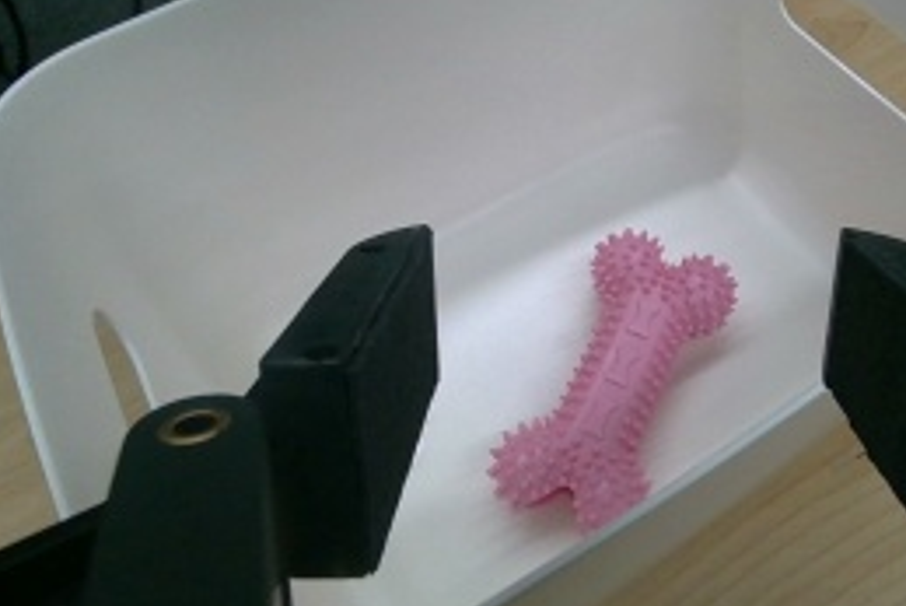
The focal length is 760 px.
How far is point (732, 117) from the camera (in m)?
0.341
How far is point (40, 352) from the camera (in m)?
0.167
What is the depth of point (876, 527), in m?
0.274
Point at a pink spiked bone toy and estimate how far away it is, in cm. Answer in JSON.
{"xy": [571, 450], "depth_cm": 25.5}
